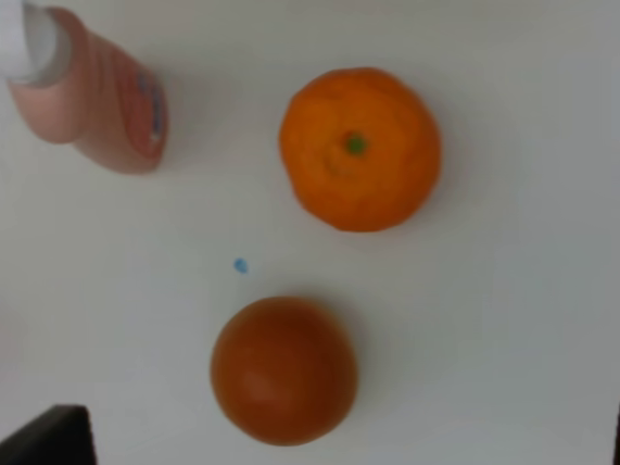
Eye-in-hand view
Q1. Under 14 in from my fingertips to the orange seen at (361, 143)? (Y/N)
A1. Y.

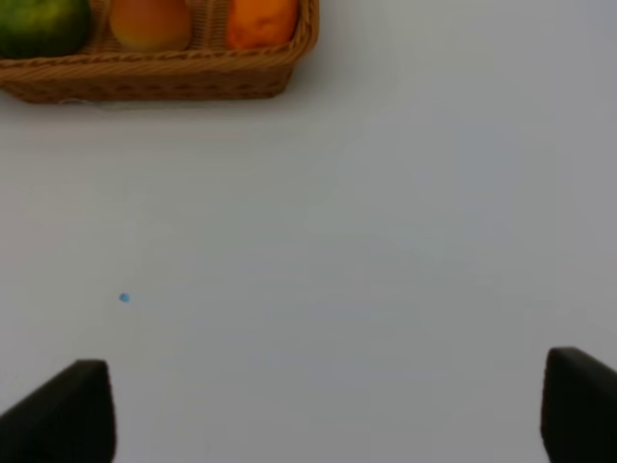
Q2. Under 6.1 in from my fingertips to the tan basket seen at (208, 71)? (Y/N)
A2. N.

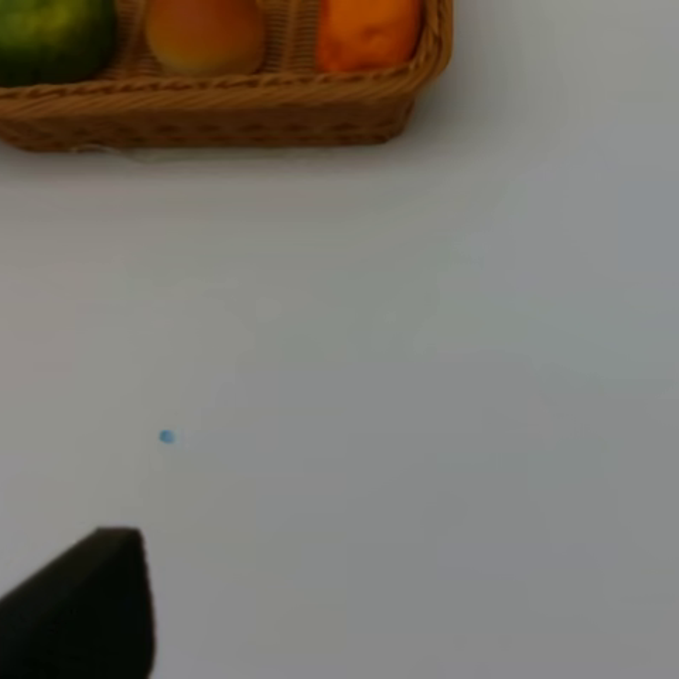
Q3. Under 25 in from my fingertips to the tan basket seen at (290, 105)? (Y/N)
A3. Y.

